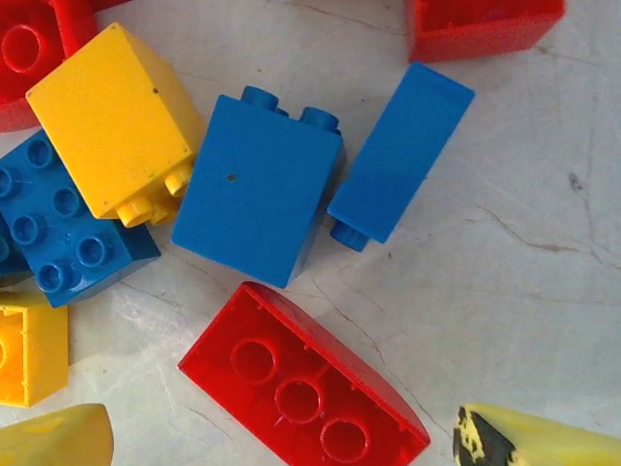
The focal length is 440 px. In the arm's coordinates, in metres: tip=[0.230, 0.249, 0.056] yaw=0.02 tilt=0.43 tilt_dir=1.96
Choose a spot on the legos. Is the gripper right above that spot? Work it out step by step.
Legos: pixel (302, 400)
Going straight down, the gripper lands at: (296, 386)
Offset right in the image ≈ 0.001 m
Offset up in the image ≈ -0.005 m
Image right, in the arm's axes = (cos(yaw), sin(yaw)) = (cos(0.02), sin(0.02)) = (1.000, 0.020)
Image up, in the arm's axes = (-sin(yaw), cos(yaw)) = (-0.020, 1.000)
Move = offset right × image right + offset up × image up = 0.001 × (1.000, 0.020) + (-0.005) × (-0.020, 1.000) = (0.001, -0.005) m
Target = tip + move = (0.230, 0.249) + (0.001, -0.005) = (0.231, 0.244) m
Distance to move = √(0.001² + (-0.005)²) = 0.005 m
Lined up (within 0.02 m)? 0.005 < 0.02, so yes
